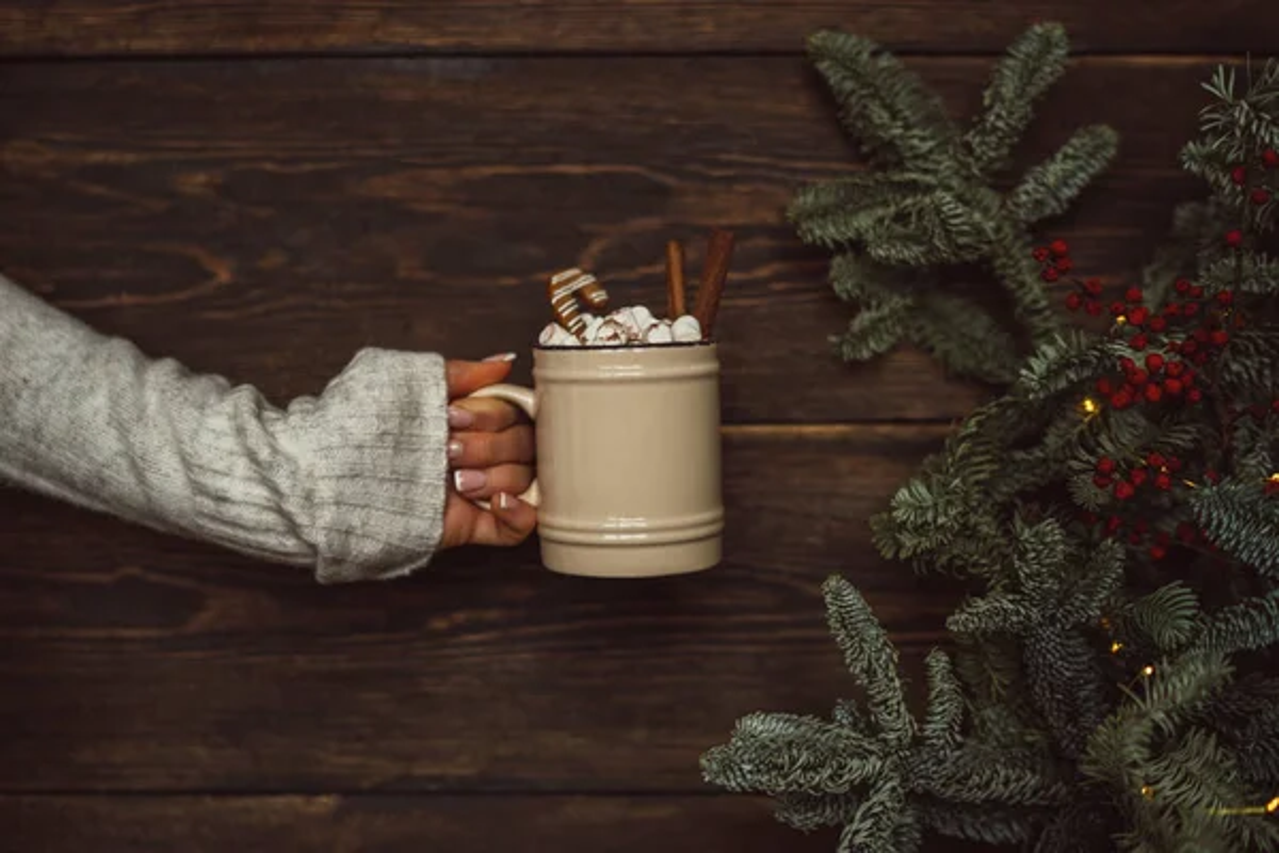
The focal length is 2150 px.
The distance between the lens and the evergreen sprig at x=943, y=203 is 43.7 inches.
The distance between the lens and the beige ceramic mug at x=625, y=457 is 40.6 inches.
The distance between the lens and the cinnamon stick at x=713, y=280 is 42.4 inches.
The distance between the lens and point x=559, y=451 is 41.1 inches.
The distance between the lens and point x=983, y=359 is 45.3 inches.
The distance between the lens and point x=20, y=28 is 45.6 inches.
